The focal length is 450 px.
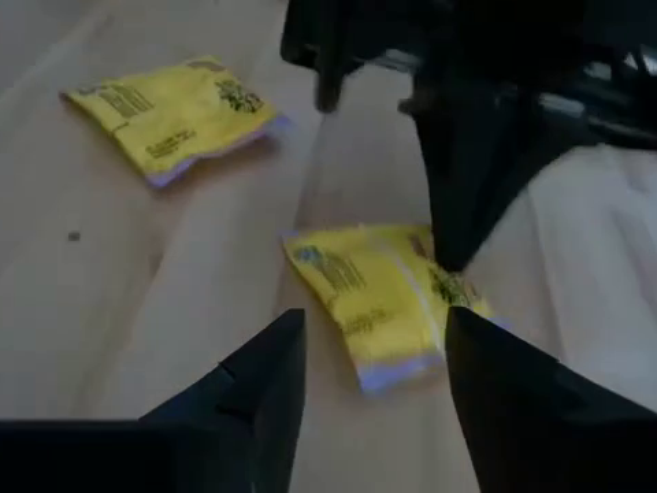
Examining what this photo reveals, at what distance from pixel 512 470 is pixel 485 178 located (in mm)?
135

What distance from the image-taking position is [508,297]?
21.8 cm

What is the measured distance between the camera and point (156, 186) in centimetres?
18.9

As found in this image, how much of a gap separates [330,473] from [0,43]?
0.243 metres

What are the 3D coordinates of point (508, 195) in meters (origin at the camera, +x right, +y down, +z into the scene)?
(0.076, -0.022, 0.189)

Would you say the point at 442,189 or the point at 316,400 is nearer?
the point at 316,400

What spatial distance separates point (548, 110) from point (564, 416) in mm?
149

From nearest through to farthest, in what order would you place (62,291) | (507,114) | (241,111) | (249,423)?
(249,423) < (62,291) < (507,114) < (241,111)

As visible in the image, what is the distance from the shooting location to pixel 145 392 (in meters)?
0.141

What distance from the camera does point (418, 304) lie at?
0.588 feet

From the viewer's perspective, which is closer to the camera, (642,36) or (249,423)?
(249,423)

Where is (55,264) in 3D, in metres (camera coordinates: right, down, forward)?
(-0.097, 0.007, 0.156)

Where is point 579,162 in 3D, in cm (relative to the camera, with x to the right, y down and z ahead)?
(18.3, -6.1, 32.4)

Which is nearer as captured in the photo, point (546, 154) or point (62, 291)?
point (62, 291)

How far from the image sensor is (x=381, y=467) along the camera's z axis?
151mm

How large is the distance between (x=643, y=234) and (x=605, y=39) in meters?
0.223

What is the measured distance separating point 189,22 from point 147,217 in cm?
15.5

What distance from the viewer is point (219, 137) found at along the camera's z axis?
0.208 m

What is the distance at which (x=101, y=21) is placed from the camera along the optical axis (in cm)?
24.5

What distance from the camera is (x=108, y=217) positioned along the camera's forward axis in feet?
0.571

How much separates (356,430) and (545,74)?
0.147 metres

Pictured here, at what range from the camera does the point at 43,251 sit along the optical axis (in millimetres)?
157

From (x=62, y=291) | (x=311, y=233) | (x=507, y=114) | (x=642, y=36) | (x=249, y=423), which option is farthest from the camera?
(x=311, y=233)
